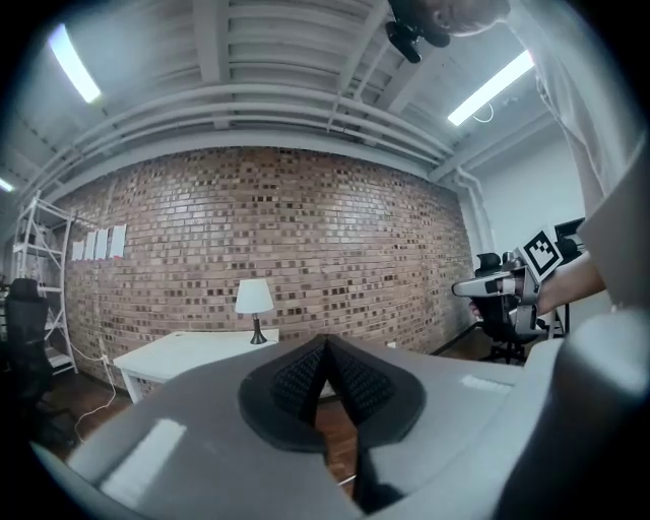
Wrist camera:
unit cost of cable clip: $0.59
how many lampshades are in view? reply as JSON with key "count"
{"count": 1}
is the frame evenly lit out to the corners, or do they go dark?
corners go dark
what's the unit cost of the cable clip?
The cable clip costs $0.59 per unit.
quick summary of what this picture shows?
A fisheye view past dark gripper fingers of a room with a brick wall, a white desk with a small lamp on it, and a person at the right with a device on their hand.
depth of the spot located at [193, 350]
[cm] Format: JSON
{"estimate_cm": 59}
